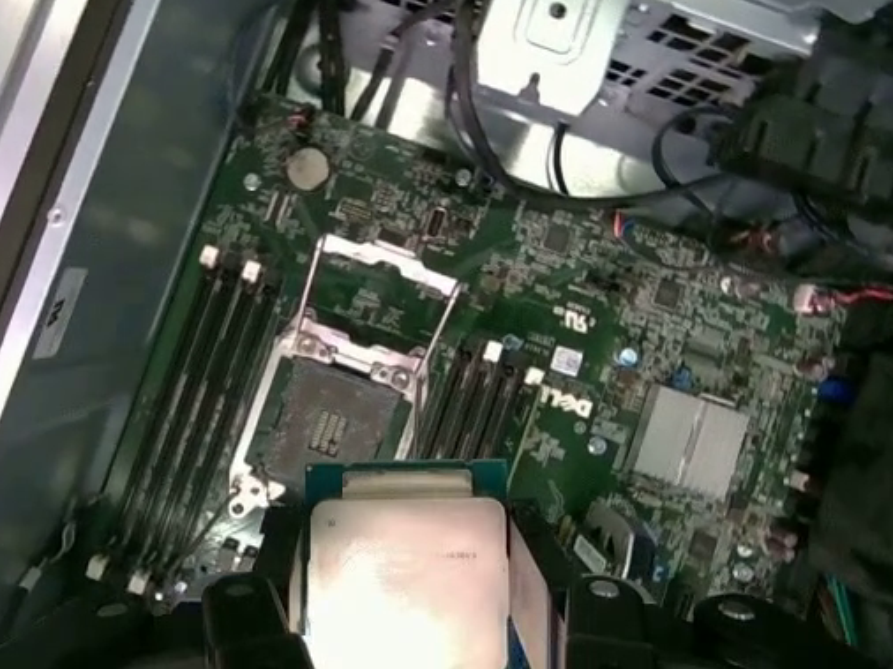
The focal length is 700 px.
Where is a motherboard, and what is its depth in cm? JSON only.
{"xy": [376, 308], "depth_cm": 33.1}
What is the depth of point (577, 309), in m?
0.331
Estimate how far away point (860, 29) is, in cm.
25.3
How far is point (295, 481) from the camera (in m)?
0.322
